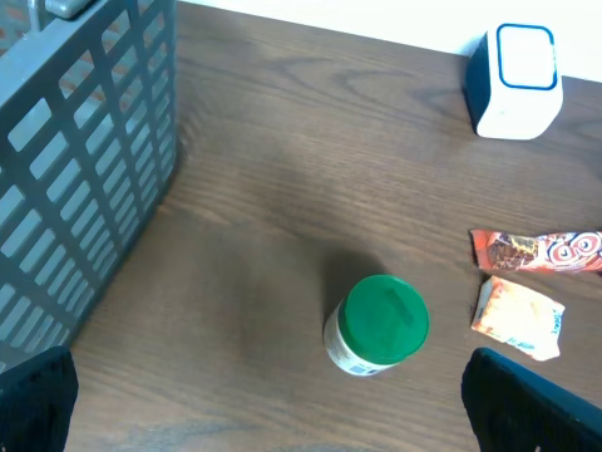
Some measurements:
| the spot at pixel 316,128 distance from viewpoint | 20 inches |
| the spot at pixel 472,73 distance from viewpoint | 22 inches |
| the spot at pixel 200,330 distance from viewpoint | 15 inches |
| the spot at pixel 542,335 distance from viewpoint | 15 inches |
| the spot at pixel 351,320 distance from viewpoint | 12 inches |
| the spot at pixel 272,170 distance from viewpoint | 18 inches |
